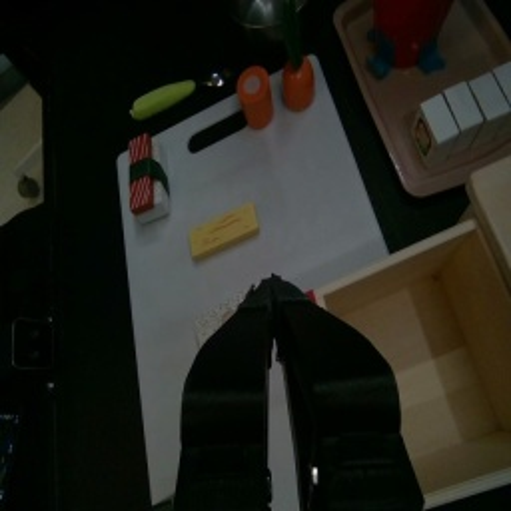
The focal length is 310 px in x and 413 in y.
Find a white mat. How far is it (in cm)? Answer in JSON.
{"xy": [220, 180], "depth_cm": 37.0}
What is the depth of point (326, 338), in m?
0.090
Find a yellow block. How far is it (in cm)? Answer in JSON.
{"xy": [226, 232], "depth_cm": 33.5}
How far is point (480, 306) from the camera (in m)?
0.219
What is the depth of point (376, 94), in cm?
35.5
